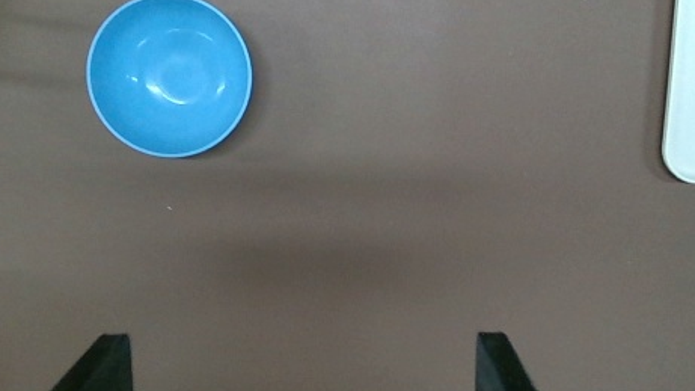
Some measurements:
<question>What's the camera depth reading for the blue bowl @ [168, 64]? Answer in cm. Tell me briefly.</question>
<answer>Depth: 51.7 centimeters.</answer>
<question>Left or right of the claw is the blue bowl? Answer in a sentence.</question>
<answer>It's left for the blue bowl.</answer>
